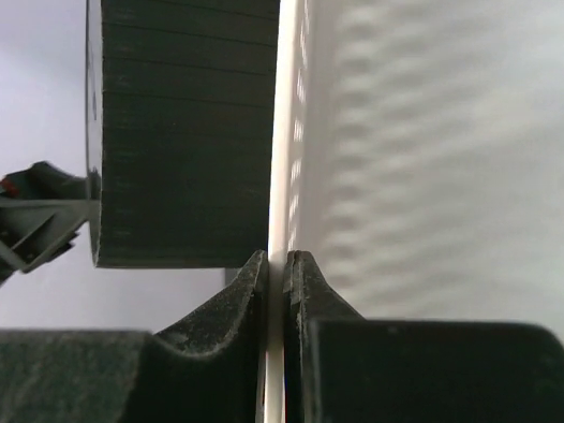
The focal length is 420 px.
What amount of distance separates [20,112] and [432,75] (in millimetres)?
797

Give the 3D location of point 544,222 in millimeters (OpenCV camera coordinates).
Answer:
(131, 6, 203)

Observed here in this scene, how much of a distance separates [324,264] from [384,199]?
0.144ft

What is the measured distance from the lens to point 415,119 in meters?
0.193

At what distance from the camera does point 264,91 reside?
0.206m

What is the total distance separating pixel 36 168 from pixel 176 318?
19.32 inches

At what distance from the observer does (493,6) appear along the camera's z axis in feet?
0.597

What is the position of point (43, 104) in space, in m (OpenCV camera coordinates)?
(-0.434, -0.194, 0.783)

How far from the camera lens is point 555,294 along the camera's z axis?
0.214 meters

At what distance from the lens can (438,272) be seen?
20.9 centimetres

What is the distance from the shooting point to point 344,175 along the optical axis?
0.661ft

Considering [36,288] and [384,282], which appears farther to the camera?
[36,288]

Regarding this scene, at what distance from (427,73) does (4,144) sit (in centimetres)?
79.7

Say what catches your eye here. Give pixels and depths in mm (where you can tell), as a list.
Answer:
- bucket (184, 110)
- thin white basket wall (442, 142): 195 mm

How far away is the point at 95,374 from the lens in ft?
0.104

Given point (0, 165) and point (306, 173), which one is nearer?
point (306, 173)

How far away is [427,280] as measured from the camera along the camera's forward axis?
0.690ft

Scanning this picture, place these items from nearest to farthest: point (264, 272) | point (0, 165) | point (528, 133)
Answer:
point (264, 272) < point (528, 133) < point (0, 165)
